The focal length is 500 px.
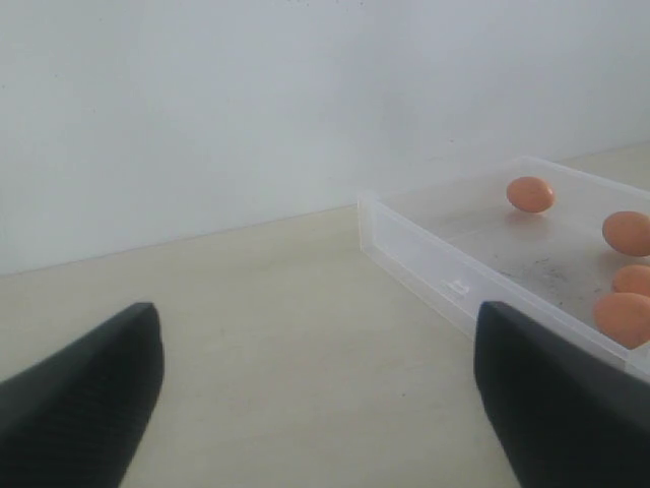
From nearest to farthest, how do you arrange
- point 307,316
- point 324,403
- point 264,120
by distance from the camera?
point 324,403
point 307,316
point 264,120

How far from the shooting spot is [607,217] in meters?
0.500

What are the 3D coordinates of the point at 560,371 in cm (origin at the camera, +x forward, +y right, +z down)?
(8.3, 3.9, 2.5)

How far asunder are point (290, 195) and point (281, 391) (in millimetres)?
326

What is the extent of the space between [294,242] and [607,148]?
0.524 m

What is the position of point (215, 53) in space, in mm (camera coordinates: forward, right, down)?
(568, -121, -190)

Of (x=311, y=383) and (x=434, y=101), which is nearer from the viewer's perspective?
(x=311, y=383)

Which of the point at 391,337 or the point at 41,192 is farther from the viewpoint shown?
the point at 41,192

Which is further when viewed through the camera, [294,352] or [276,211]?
[276,211]

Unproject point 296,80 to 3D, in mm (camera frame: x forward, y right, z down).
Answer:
(607, -33, -170)

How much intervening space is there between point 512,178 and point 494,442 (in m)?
0.401

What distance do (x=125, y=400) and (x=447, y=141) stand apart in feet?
2.152

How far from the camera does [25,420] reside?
0.070m

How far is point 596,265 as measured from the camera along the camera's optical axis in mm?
500

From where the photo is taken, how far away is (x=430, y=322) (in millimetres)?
457

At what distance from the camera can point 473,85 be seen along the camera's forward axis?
675mm

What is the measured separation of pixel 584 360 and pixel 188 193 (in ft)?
1.944

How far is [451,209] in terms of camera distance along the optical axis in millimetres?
629

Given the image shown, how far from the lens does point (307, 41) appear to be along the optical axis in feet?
1.932

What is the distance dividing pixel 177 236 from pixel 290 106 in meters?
0.226

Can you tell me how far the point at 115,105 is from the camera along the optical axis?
566mm

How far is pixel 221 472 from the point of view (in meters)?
0.337

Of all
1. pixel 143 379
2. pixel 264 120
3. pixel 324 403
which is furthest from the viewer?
pixel 264 120
